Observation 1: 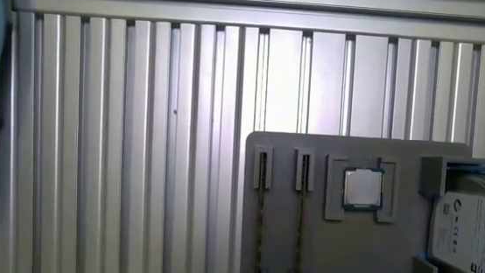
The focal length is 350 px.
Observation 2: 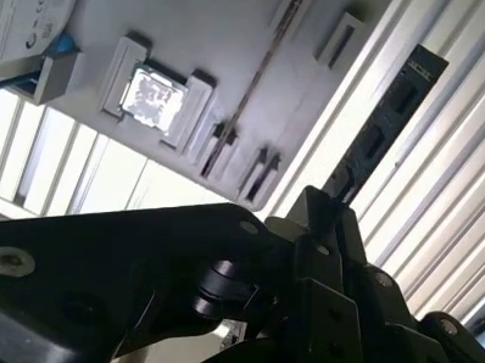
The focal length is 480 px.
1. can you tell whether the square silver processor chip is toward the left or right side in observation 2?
left
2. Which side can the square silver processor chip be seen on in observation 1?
right
